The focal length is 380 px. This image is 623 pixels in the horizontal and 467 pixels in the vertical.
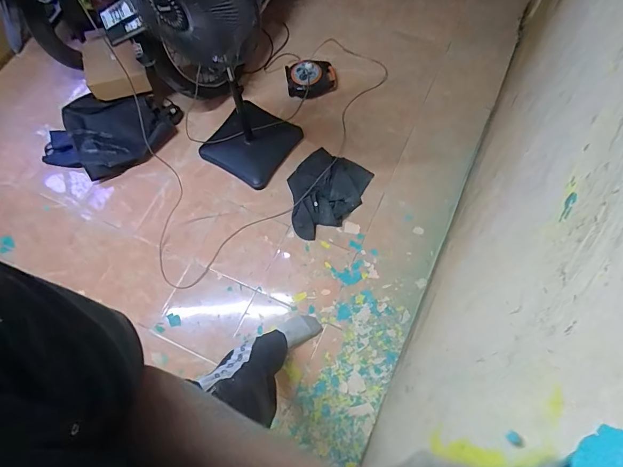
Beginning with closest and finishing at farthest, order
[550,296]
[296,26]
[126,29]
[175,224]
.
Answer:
[550,296]
[126,29]
[175,224]
[296,26]

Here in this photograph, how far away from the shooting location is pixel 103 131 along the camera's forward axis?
171.1 centimetres

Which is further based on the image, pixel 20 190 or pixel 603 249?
pixel 20 190

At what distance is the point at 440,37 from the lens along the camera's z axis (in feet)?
6.365

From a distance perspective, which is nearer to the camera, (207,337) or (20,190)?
(207,337)

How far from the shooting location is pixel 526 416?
1.362ft

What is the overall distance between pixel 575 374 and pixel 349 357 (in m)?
1.086

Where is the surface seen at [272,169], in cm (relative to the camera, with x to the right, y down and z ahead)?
(-17.2, -28.2, 167.3)

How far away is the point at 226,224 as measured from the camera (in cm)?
161.1

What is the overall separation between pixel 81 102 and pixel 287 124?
0.901 metres

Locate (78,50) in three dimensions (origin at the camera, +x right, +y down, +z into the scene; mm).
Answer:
(-1035, -813, 1690)

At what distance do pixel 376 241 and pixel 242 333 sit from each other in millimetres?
643

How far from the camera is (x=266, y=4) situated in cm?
191.6

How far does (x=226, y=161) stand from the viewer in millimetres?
1689

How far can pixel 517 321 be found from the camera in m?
0.546

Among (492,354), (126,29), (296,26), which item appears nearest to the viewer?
(492,354)

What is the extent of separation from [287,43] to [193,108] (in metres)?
0.639

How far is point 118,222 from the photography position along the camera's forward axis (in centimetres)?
159.7

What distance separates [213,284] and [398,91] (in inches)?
49.02

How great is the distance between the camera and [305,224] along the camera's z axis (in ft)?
5.227

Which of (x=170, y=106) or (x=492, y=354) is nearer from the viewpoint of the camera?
(x=492, y=354)

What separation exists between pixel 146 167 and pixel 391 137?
3.610ft

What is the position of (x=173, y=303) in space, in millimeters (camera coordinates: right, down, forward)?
(-542, 276, 1498)
